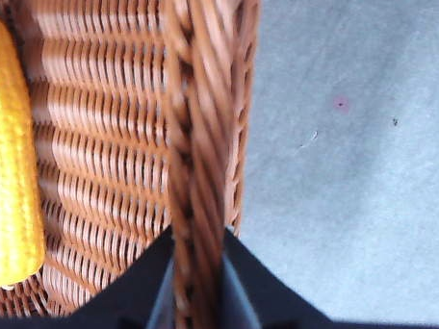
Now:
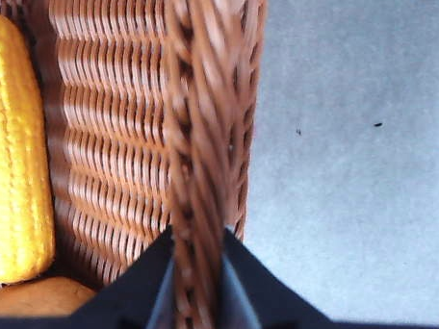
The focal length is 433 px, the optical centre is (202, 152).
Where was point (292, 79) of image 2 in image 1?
[411, 64]
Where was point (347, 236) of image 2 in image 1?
[403, 238]
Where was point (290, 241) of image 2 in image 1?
[342, 230]
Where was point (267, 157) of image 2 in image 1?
[351, 138]
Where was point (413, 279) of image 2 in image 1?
out of view
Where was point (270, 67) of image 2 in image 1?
[392, 43]
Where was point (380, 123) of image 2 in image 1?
out of view
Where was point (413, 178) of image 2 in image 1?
out of view
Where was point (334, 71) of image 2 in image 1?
out of view
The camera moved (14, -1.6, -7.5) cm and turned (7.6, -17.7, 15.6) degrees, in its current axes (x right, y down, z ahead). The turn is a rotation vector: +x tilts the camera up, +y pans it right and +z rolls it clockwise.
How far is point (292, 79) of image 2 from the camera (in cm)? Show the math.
Same point in image 1: (411, 64)
Lens distortion: small
With the camera's turn undone = (411, 64) rotated by (-7.6, 17.7, -15.6) degrees = (567, 27)
Parallax in x = 567 - 292 = 275 px
Pixels from centre = 567 - 202 = 365 px
Depth = (focal length * move right - pixels from centre * move ahead) / parallax = (433 * 14 - 365 * (-7.5)) / 275 = (6062 - (-2737.5)) / 275 = 8799.5 / 275 = 32.0 cm
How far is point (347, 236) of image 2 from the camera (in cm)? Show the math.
Same point in image 1: (403, 238)
Lens distortion: small
With the camera's turn undone = (403, 238) rotated by (-7.6, 17.7, -15.6) degrees = (641, 232)
Parallax in x = 641 - 347 = 294 px
Pixels from centre = 641 - 202 = 439 px
Depth = (focal length * move right - pixels from centre * move ahead) / parallax = (433 * 14 - 439 * (-7.5)) / 294 = (6062 - (-3292.5)) / 294 = 9354.5 / 294 = 31.8 cm
